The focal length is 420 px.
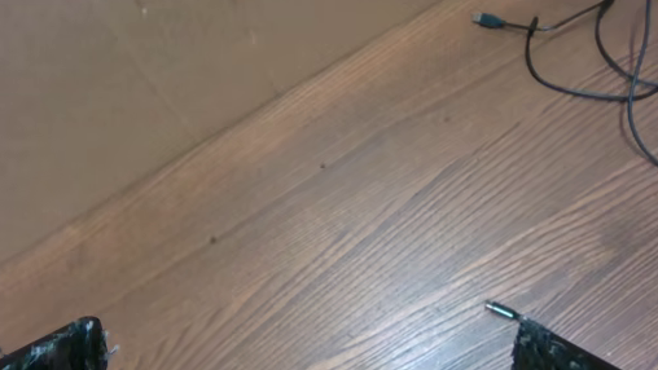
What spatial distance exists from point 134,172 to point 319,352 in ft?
1.29

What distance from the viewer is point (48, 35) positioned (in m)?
0.45

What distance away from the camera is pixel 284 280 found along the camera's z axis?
52.3 centimetres

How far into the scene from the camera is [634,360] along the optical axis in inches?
16.02

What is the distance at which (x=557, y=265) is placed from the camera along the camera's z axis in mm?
463

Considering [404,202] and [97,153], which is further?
[97,153]

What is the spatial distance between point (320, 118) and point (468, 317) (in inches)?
13.45

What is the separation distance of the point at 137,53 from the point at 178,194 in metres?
0.21

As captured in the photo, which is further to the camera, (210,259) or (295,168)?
(295,168)

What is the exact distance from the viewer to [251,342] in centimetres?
49.4

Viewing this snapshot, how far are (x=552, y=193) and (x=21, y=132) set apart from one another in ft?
2.13

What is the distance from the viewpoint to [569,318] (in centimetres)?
43.5

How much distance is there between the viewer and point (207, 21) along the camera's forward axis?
1.731ft

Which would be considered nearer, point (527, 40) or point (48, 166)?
point (48, 166)

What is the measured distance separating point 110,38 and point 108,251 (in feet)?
0.99

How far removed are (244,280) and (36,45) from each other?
1.167ft

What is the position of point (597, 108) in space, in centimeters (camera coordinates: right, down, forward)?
(34.1, -9.8, 54.2)

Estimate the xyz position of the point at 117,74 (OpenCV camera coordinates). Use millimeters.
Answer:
(-264, -138, 517)

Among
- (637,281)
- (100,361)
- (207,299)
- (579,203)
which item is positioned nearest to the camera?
(100,361)

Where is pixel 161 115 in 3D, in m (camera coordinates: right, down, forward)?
(-0.238, -0.098, 0.591)

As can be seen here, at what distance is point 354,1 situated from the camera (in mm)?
615

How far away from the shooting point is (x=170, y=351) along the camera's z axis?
51.0 centimetres

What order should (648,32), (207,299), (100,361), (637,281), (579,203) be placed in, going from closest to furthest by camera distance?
(100,361) → (637,281) → (579,203) → (207,299) → (648,32)
